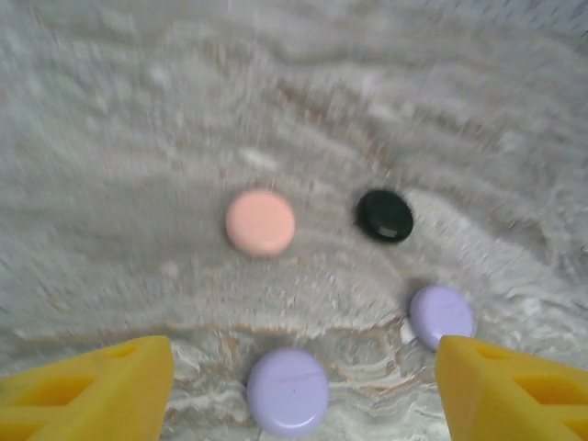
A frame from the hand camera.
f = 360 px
What's the depth to the spot at pixel (264, 374), in inches? Round it. 8
Is the spot at pixel (506, 51) in excess of 10 in from the lens? Yes or no? Yes.
Which sits closer to the camera, the spot at pixel (565, 95) or the spot at pixel (79, 327), in this frame? spot at pixel (79, 327)
How far is the spot at pixel (571, 125) from me, looking through this camera, in inches? Round it. 19
